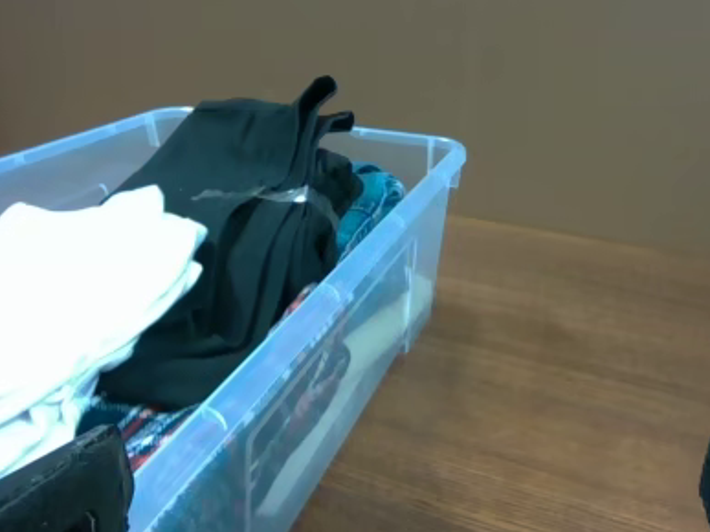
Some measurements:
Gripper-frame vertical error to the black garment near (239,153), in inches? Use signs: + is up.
-1.9
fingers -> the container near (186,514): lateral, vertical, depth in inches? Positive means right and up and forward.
(-2.9, -3.0, 2.1)
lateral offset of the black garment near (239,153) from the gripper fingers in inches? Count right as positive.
-5.5
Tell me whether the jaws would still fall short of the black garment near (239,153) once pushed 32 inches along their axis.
no
